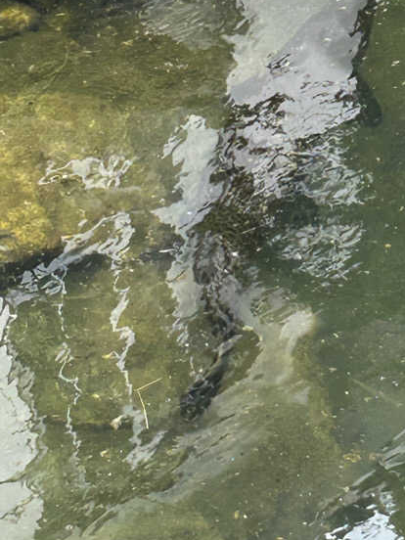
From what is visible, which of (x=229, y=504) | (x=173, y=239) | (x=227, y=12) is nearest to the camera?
(x=229, y=504)

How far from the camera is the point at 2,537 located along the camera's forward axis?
2200 mm

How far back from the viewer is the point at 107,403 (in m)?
2.40

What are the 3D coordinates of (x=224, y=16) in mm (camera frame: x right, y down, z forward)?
(82, -945, 3252)

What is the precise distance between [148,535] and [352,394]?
2.04 ft

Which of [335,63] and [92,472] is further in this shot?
[335,63]

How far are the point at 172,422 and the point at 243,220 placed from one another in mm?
656

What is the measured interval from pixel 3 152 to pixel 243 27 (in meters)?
0.99

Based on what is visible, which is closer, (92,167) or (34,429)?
(34,429)

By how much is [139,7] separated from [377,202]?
4.32ft

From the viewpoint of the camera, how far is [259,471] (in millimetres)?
2262

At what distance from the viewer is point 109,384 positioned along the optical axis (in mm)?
2430

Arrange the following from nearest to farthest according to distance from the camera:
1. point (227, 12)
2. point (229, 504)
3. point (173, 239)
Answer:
1. point (229, 504)
2. point (173, 239)
3. point (227, 12)

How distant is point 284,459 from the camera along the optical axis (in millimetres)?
2268

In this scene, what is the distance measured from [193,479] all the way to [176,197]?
0.90 metres

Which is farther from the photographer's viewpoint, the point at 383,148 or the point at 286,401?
the point at 383,148

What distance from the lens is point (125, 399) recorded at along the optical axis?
7.87 ft

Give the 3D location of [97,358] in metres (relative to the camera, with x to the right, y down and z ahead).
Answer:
(-0.29, 0.24, 2.48)

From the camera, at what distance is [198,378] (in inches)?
95.2

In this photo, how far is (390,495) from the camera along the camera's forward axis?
2173mm

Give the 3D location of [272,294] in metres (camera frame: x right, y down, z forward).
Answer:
(0.20, 0.07, 2.53)

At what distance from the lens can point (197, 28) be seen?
324cm

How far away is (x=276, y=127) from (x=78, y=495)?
131 centimetres
